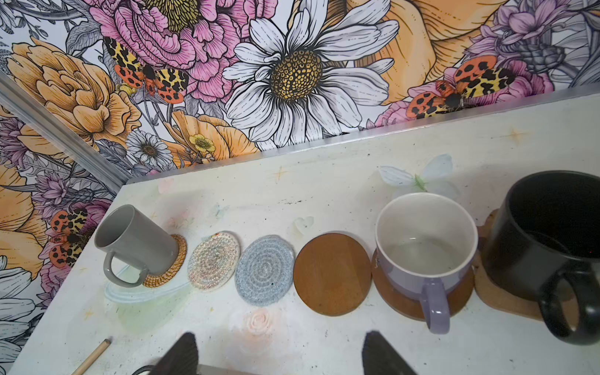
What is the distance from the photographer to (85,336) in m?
0.420

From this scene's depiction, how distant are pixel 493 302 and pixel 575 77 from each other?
1.245ft

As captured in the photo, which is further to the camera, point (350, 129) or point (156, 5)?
point (350, 129)

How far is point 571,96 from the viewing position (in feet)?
1.359

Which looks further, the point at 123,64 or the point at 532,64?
the point at 123,64

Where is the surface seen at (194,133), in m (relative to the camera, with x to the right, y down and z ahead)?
(-0.257, -0.120, 0.588)

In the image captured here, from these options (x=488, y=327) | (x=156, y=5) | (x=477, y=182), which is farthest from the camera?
(x=156, y=5)

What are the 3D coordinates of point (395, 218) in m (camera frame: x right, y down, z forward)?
(0.109, 0.035, 0.296)

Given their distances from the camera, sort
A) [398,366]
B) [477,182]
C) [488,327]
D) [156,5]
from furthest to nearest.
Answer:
[156,5] → [477,182] → [488,327] → [398,366]

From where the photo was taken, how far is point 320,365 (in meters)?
0.290

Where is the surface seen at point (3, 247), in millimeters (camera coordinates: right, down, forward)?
(-656, 122, 488)

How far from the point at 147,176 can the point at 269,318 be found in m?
0.606

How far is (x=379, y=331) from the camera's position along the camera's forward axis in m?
0.295

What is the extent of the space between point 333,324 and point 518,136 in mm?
372

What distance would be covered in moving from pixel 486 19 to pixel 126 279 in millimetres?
735

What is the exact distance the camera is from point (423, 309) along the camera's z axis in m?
0.253

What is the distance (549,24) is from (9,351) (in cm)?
111.4

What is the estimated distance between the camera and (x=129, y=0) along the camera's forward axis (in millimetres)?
397

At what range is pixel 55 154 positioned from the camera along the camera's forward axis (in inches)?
23.86

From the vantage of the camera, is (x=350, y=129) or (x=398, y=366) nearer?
(x=398, y=366)

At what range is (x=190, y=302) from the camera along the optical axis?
0.395 metres

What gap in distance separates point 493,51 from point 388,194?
0.250 metres

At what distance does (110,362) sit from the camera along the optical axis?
1.223 ft
